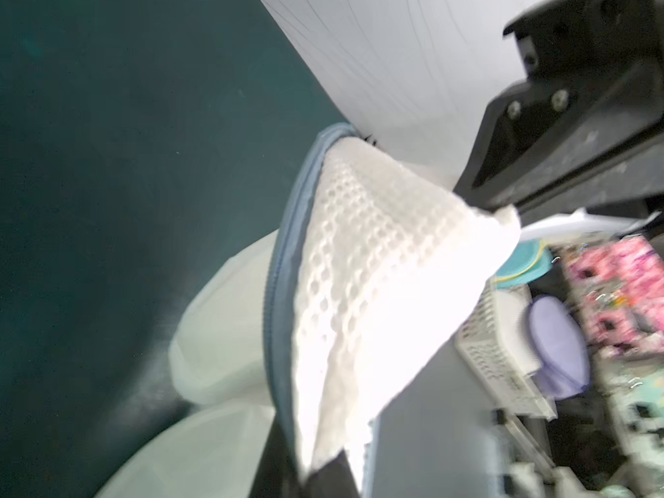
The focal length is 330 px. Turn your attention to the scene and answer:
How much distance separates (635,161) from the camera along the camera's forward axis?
13.2cm

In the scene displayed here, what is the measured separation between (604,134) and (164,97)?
329 mm

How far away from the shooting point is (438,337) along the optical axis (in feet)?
0.307

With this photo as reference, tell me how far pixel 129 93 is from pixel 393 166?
0.282 m

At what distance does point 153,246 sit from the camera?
9.95 inches

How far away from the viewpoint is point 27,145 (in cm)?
20.2

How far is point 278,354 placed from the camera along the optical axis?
0.078 metres

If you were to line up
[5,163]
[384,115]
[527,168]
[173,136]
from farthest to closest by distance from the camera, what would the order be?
[384,115]
[173,136]
[5,163]
[527,168]

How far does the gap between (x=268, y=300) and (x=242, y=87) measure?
391 millimetres

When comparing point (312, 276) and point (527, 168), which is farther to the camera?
point (527, 168)

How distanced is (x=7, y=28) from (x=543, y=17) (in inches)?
13.10

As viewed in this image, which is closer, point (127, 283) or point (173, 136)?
point (127, 283)

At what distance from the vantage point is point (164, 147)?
0.287 metres

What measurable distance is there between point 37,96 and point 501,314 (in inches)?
30.87

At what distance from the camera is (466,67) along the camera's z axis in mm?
567

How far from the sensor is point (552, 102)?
15.1cm

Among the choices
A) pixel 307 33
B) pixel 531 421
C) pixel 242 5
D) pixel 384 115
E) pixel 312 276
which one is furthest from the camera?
pixel 531 421

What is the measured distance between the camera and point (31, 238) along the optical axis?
0.191 meters

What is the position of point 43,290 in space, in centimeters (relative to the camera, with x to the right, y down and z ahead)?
(-17.8, 2.4, 19.0)

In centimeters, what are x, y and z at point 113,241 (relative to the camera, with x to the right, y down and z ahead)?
(-16.1, -0.5, 23.0)

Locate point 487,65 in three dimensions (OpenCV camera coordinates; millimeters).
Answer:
(254, -284, 560)

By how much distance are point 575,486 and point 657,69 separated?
922 mm

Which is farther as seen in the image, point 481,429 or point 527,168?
point 481,429
